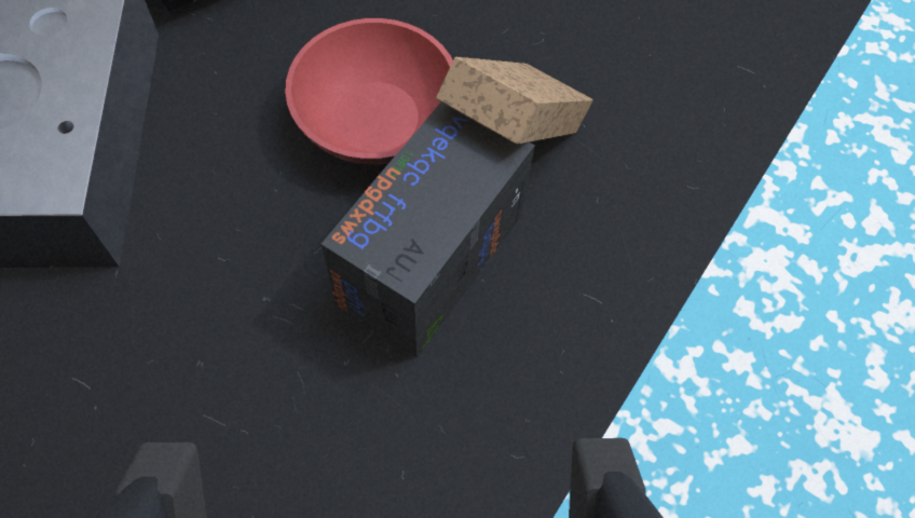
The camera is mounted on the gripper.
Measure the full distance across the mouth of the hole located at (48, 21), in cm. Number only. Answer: 2
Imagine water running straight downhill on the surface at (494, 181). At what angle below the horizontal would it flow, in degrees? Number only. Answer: 0
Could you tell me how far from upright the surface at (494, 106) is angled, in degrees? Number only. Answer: 47
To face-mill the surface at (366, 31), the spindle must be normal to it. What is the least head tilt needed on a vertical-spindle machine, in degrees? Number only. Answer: 73
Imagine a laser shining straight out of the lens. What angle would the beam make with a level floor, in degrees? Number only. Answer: 64
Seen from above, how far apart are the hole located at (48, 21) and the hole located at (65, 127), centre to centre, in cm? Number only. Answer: 7
